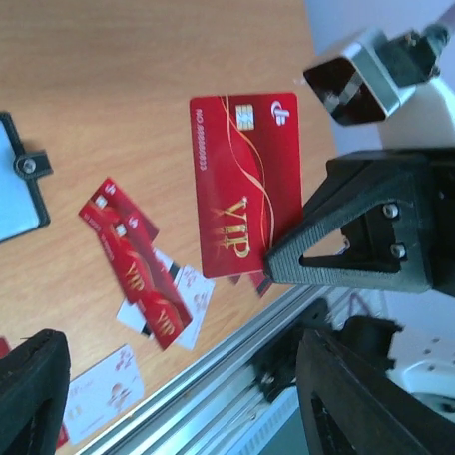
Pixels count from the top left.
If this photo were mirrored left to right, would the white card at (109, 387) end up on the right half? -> yes
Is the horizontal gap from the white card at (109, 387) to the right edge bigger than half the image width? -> yes
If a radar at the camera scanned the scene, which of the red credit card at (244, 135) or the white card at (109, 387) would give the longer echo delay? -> the white card
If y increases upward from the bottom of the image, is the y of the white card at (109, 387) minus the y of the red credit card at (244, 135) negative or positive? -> negative
